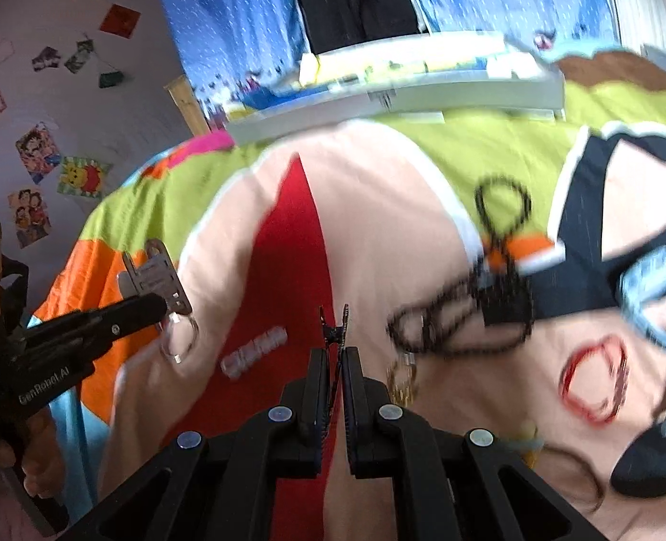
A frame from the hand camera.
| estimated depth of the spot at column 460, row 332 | 17 centimetres |
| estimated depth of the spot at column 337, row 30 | 74 centimetres |
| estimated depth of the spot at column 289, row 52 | 82 centimetres |
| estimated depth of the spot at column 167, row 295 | 18 centimetres |
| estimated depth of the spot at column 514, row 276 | 16 centimetres |
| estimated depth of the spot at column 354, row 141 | 24 centimetres |
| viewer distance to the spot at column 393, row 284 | 20 centimetres |
